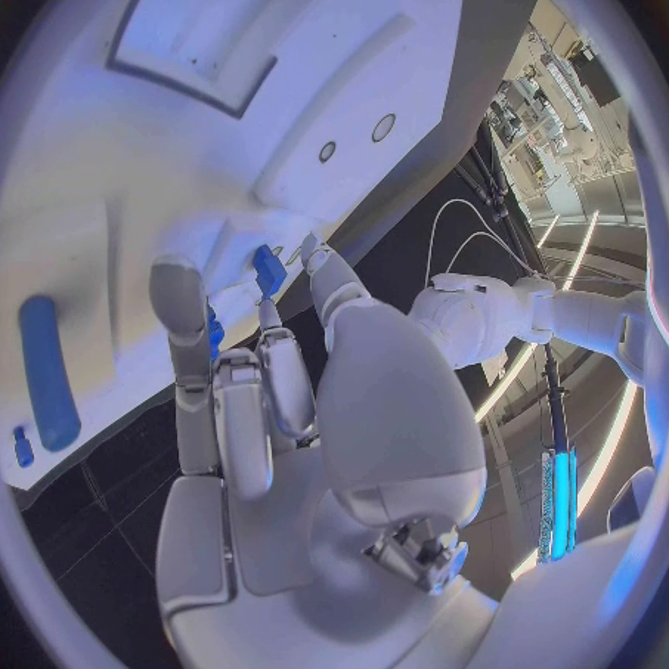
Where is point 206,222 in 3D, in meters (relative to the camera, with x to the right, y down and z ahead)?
(-0.067, -0.047, 0.085)

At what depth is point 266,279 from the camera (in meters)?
0.132

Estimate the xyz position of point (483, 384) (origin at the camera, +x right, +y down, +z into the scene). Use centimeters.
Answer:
(89.0, 24.6, 98.7)

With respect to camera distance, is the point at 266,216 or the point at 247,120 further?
the point at 266,216

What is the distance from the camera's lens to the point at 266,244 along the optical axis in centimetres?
13.9

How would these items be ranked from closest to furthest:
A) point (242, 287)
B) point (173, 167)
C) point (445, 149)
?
point (173, 167) < point (242, 287) < point (445, 149)

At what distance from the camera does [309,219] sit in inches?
6.33

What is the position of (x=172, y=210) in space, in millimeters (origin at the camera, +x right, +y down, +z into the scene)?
(-71, -43, 63)

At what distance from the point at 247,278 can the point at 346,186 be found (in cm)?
10.5

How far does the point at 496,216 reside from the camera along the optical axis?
0.470 meters

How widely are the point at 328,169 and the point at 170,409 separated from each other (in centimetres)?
79.1

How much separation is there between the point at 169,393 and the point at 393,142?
0.367m

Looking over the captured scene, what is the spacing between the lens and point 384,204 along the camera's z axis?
11.86 inches

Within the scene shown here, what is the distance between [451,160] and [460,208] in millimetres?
225

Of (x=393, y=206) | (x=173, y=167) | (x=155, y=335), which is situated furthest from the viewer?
(x=393, y=206)

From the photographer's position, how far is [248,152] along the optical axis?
0.071 m

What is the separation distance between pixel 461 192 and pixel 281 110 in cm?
69.1

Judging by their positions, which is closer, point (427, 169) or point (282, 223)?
point (282, 223)

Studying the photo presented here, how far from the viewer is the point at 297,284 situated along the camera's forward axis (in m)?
0.322

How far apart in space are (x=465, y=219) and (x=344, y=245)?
49.7 cm

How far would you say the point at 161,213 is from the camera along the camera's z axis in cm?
5.9

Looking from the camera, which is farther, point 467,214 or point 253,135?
point 467,214

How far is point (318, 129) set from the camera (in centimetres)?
7.9
